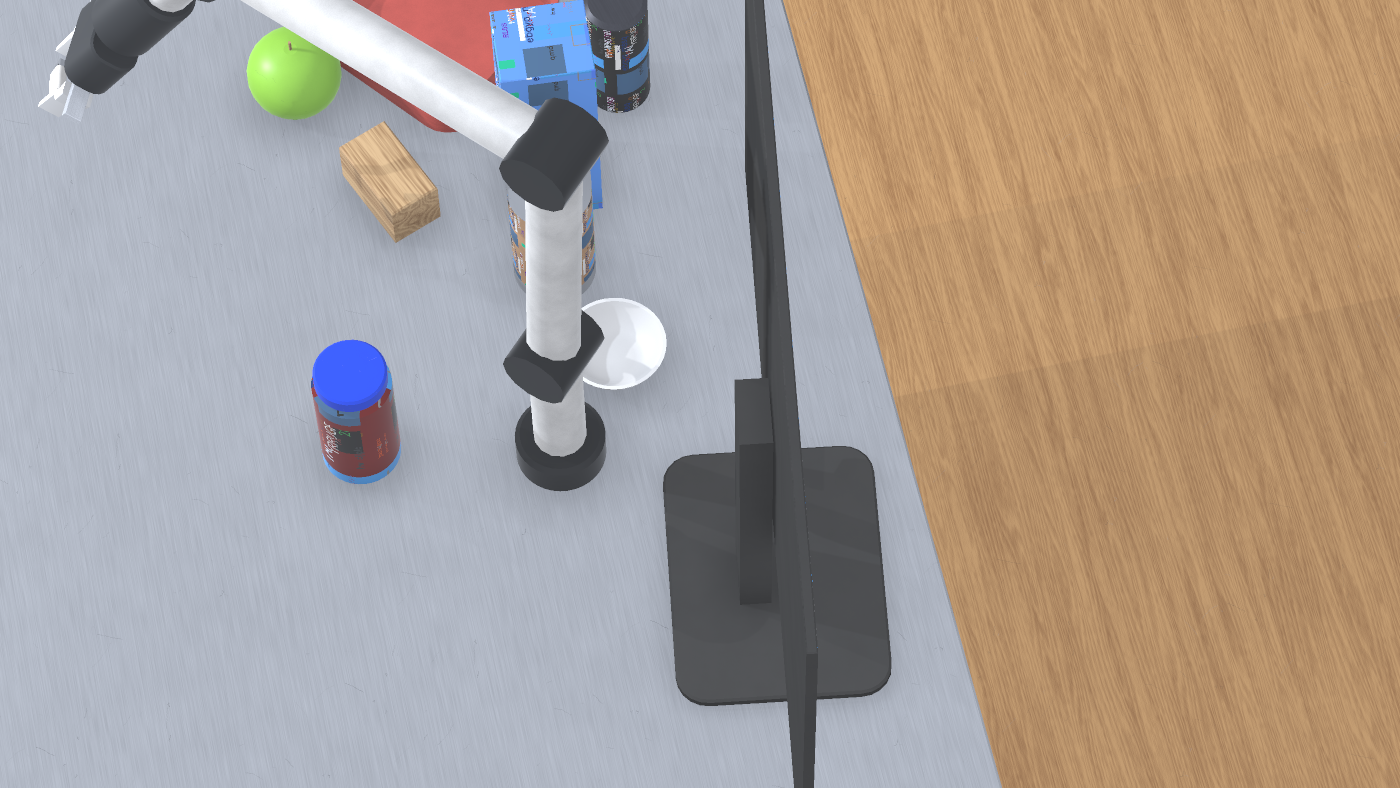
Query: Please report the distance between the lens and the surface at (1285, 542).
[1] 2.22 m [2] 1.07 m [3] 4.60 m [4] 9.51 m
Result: 3
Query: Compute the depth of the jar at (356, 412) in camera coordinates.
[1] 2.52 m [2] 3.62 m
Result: 2
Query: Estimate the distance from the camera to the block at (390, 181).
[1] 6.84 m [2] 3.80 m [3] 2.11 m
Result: 2
